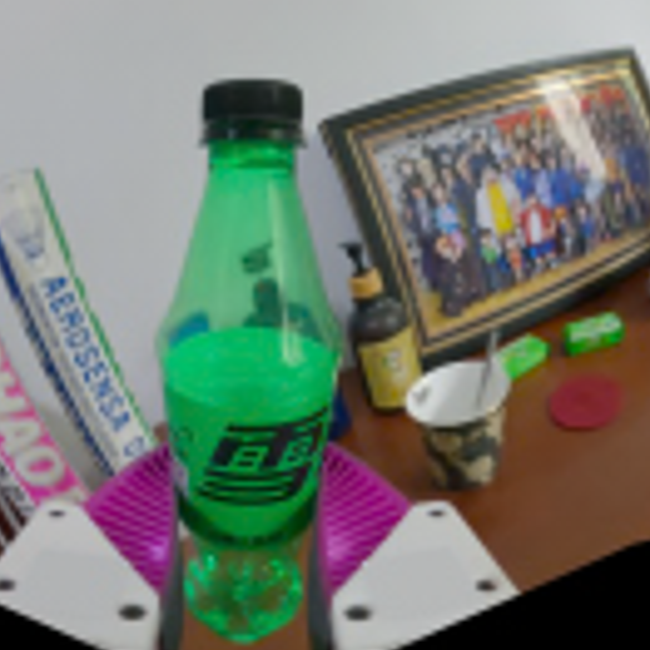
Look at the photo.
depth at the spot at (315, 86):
536 mm.
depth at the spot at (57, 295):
310 mm.
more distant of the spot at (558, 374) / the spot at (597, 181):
The spot at (597, 181).
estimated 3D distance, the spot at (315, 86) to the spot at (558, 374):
490 mm.
